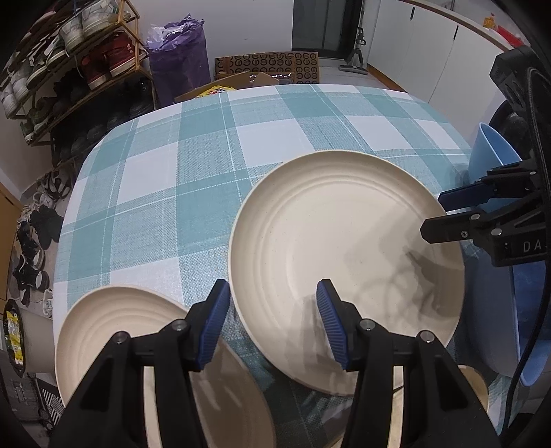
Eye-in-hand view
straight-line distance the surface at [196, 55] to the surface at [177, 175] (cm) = 65.0
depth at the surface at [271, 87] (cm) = 28.7
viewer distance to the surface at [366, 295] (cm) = 14.5
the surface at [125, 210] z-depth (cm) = 18.0
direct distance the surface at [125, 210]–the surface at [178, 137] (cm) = 11.3
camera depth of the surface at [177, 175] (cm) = 20.0
